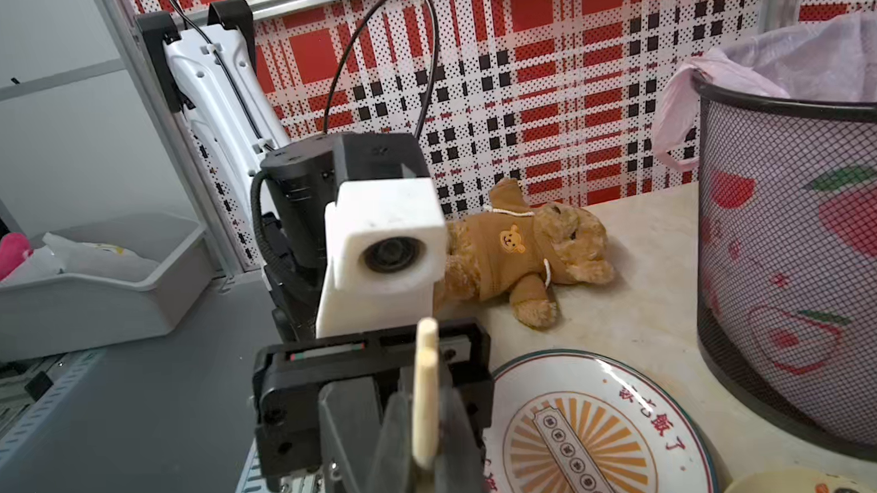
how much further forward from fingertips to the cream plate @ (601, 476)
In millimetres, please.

133

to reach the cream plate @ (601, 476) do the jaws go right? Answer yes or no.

yes

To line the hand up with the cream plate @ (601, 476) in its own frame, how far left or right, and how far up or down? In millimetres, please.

right by 150, down by 244

